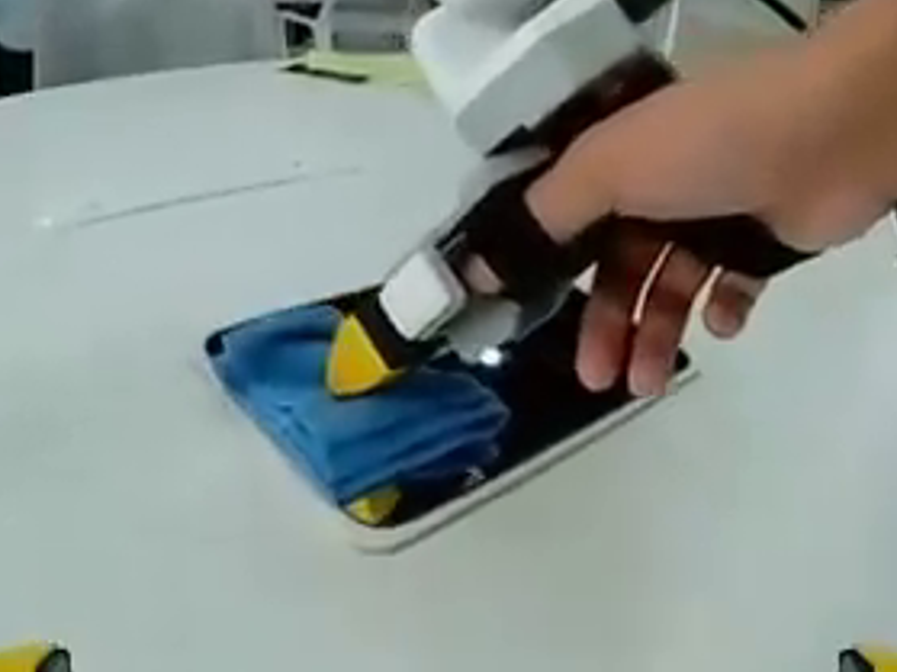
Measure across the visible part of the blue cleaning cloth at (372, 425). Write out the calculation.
Actual size ~ 12.0 cm
Edges: (220, 349), (464, 471)
Size in the image = sqrt((464 - 220)**2 + (471 - 349)**2) = 273 px
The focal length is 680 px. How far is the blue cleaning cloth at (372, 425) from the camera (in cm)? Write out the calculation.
Depth = focal length * actual size / size in the image = 680 * 12.0 / 273 = 29.9 cm
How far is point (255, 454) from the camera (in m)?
0.282
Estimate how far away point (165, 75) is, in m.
0.971
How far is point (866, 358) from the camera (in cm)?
41.8
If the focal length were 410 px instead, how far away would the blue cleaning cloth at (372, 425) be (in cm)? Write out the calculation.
Depth = focal length * actual size / size in the image = 410 * 12.0 / 273 = 18.0 cm
